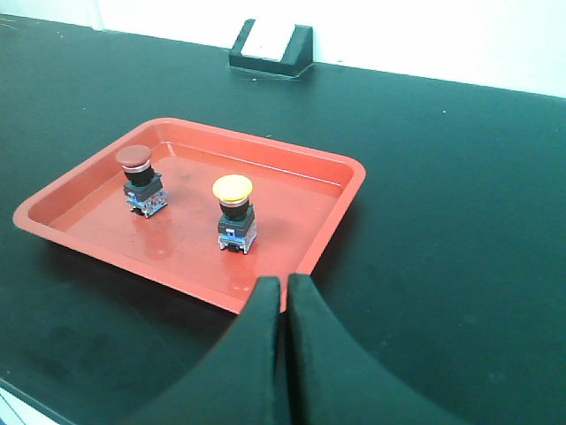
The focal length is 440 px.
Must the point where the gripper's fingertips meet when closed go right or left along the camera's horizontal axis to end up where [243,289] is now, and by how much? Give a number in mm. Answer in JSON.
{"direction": "left", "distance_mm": 38}

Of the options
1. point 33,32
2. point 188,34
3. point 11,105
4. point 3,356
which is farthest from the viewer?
point 33,32

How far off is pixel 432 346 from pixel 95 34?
1037 millimetres

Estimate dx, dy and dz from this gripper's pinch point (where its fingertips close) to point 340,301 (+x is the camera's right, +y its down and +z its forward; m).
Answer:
(0.052, 0.065, 0.285)

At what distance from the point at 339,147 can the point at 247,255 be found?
0.245 metres

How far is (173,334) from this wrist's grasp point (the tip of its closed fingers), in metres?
0.293

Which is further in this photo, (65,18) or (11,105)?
(65,18)

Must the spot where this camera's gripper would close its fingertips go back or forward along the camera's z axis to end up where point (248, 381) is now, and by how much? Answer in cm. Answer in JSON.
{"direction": "back", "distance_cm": 5.1}

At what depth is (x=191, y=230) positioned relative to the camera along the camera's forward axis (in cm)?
48.3

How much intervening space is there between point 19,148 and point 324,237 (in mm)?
486

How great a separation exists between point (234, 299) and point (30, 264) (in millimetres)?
234

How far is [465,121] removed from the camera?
668 mm

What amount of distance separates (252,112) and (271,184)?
8.38 inches

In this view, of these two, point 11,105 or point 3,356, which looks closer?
point 3,356

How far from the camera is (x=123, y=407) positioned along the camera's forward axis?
1.093ft

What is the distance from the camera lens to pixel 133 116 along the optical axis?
28.14 inches

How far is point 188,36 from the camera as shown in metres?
0.993

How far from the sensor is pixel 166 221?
496 mm

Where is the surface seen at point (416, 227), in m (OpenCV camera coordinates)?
(0.146, 0.032, 0.484)

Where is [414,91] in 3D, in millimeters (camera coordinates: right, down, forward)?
(225, -184, 757)

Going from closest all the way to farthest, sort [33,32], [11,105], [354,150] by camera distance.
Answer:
[354,150] < [11,105] < [33,32]

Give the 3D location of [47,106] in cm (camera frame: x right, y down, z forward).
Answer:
(-40.0, -15.5, 74.8)

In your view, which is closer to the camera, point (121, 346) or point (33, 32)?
point (121, 346)

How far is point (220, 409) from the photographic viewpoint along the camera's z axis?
0.198 feet

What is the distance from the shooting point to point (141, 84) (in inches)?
32.05

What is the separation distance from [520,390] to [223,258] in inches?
10.98

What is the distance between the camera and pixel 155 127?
62.6 cm
